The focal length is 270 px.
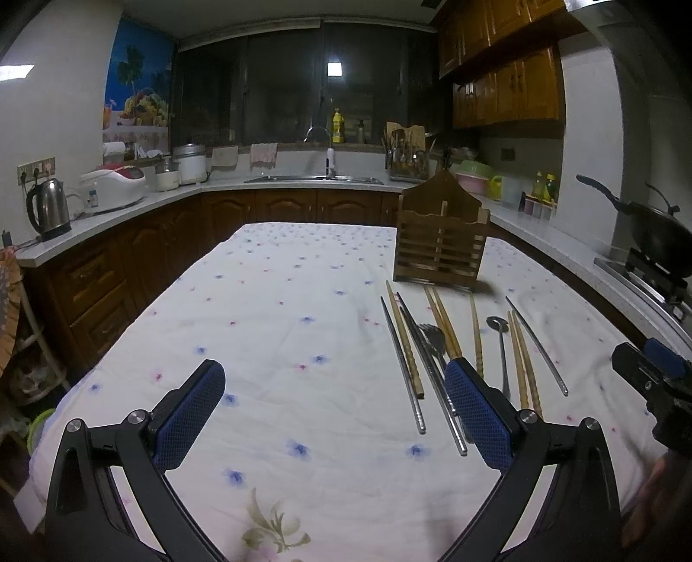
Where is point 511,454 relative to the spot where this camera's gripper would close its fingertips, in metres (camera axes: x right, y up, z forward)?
(0.051, -0.013, -0.079)

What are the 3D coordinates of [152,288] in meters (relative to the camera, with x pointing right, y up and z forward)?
(-0.822, -0.020, 1.020)

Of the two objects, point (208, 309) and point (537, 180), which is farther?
point (537, 180)

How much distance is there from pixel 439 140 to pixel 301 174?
3.664 ft

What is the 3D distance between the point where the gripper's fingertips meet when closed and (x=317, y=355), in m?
0.14

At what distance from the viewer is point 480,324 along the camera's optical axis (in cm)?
31.2

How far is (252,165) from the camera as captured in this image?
5.863ft

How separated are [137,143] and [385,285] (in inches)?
76.98

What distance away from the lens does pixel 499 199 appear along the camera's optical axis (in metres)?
1.10

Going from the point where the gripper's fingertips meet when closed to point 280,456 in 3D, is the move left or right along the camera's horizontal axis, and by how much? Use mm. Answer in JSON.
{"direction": "left", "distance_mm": 37}

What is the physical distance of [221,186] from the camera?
1360mm

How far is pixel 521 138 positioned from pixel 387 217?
1072 mm

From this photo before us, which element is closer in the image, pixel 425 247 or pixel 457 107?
pixel 425 247

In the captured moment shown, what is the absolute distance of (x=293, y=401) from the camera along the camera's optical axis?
207mm

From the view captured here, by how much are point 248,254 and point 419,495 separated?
0.48 metres

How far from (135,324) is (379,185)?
133.2 centimetres

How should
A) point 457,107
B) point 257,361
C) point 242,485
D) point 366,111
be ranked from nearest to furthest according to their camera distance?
point 242,485
point 257,361
point 457,107
point 366,111

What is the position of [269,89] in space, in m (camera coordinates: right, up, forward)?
(-0.513, 1.564, 1.682)

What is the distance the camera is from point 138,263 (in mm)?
910

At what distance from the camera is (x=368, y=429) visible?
185mm

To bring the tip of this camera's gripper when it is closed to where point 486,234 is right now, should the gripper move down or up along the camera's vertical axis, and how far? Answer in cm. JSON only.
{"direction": "up", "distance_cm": 11.0}

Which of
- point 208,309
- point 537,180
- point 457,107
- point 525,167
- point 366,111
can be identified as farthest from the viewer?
point 366,111

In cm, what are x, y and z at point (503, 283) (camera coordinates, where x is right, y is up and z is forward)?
(31.2, 0.2, 41.9)

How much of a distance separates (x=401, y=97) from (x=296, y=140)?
0.90 m

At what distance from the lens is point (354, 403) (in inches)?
8.23

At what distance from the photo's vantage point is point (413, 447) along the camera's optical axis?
0.17 meters

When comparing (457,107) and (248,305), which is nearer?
(248,305)
